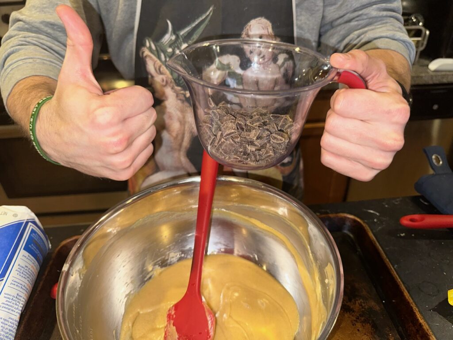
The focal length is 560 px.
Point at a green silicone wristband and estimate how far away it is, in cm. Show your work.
Position in the image: (34, 128)
Endpoints: (37, 102), (45, 160)
Span in pixels = √((45 − 37)² + (160 − 102)²) = 59 px
Physical span ≈ 5.5 cm
Distance = focal length × physical span ÷ span in pixels = 560 × 5.5 ÷ 59 = 52.2 cm
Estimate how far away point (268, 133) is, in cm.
44.9
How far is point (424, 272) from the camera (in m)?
0.551
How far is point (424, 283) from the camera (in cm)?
54.0
